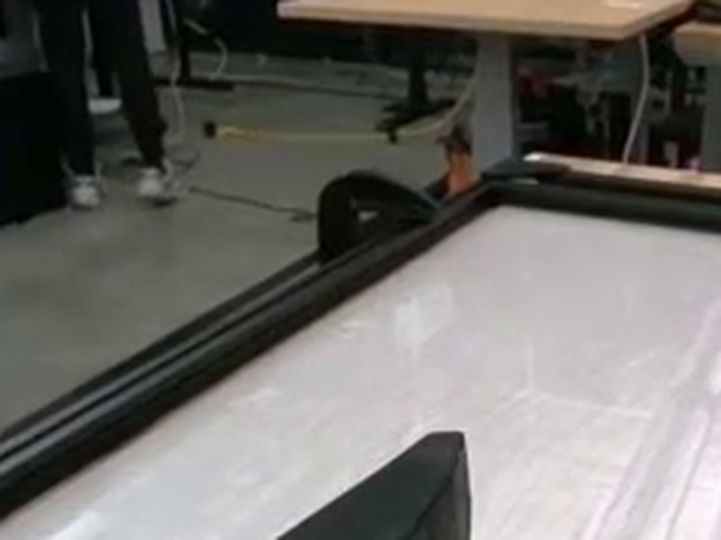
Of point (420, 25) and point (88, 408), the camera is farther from point (420, 25).
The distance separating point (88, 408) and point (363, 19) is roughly 1.56 m.
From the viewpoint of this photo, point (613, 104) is 2.54 m away.
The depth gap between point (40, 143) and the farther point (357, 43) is 1.10 m.
